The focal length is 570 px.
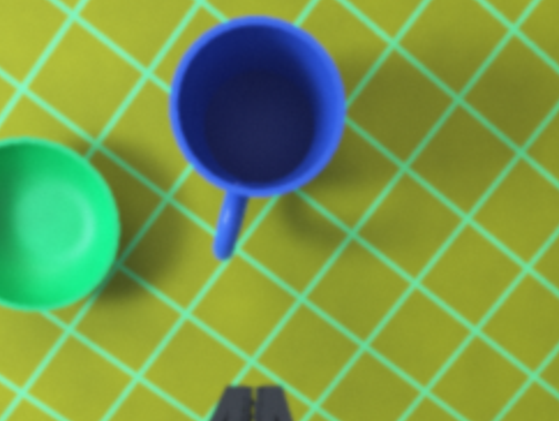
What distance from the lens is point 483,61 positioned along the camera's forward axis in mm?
350

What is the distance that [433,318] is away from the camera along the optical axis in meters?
0.360

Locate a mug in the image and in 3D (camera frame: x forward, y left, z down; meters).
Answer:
(255, 112), at (0.344, 0.014, -0.056)

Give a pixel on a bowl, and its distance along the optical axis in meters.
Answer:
(28, 223), 0.345 meters

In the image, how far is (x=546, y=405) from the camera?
36.6 cm

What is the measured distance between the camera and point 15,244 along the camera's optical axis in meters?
0.346

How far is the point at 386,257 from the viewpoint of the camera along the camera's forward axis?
0.357m

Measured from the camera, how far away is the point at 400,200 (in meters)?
0.354
